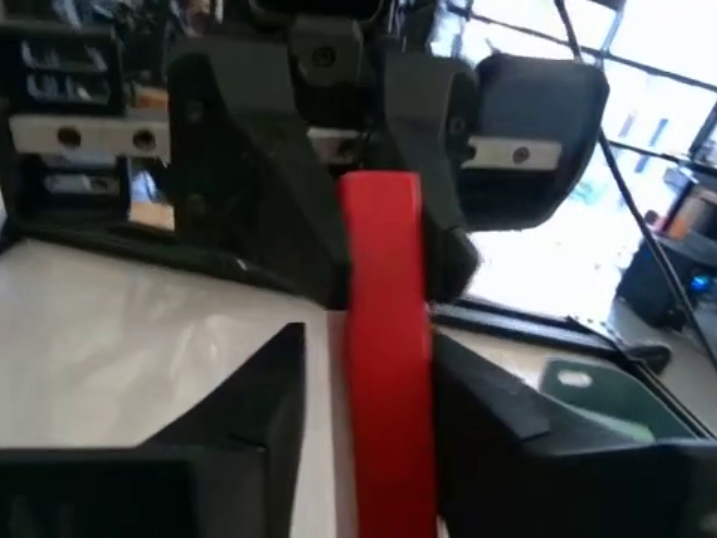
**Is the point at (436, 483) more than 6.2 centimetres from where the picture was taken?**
Yes.

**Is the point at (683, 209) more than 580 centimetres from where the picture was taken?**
No.

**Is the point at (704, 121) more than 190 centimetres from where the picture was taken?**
Yes.

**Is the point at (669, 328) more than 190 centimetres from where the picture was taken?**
Yes.

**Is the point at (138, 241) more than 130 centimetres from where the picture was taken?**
No.

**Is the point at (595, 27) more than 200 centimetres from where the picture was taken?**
Yes.

